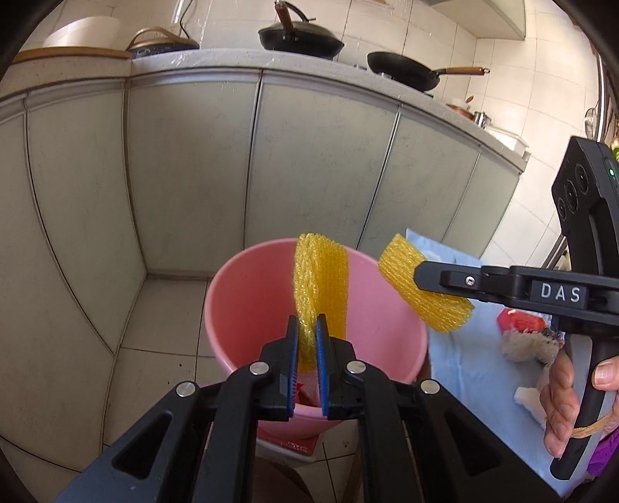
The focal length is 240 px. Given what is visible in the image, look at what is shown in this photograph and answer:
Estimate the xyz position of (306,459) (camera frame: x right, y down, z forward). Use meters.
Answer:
(-0.004, 0.322, 0.295)

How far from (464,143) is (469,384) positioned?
807 mm

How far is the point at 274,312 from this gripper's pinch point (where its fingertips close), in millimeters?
221

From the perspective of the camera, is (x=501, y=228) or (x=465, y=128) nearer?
(x=465, y=128)

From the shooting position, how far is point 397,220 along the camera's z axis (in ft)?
2.642

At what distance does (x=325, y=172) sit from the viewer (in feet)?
2.149

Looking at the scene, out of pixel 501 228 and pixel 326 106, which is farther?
pixel 501 228

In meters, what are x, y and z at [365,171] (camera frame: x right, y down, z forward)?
(0.170, -0.276, 0.670)

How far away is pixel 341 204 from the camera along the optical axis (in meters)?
0.729

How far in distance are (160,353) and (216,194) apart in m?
0.502

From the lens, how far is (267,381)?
0.245 feet

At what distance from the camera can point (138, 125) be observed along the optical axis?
0.444m

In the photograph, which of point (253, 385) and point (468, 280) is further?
point (468, 280)

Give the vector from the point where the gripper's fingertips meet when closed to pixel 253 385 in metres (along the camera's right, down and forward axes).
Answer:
(-0.018, 0.006, -0.060)

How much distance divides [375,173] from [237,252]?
1.684 ft

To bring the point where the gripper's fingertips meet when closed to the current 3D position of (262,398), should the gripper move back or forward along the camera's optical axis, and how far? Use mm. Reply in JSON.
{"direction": "back", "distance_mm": 61}

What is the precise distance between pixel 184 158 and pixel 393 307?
0.619 metres

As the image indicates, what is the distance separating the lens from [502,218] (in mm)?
890

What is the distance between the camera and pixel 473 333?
24.2cm

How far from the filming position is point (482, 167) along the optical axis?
0.702 meters

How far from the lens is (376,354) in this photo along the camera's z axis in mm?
287

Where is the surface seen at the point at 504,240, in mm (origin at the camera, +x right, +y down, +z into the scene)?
(974, -112, 890)

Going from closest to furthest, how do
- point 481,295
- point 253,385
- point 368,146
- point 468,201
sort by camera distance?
point 253,385
point 481,295
point 368,146
point 468,201

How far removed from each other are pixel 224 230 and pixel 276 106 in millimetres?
404

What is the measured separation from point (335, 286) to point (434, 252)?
0.989 feet

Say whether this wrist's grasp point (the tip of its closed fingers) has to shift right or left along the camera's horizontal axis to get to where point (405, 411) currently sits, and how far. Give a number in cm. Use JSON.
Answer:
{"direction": "right", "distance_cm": 3.3}

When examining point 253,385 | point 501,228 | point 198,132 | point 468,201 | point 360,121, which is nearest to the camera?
point 253,385
